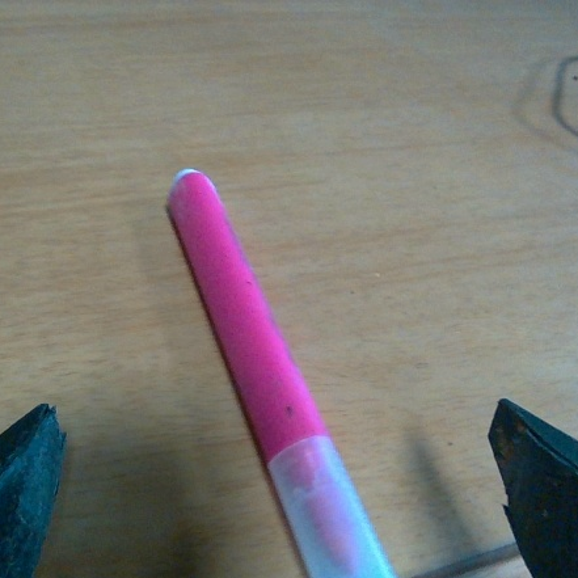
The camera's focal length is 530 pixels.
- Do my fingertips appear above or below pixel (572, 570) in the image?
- above
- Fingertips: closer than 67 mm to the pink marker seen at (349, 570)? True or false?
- true
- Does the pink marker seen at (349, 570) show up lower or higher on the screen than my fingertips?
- lower
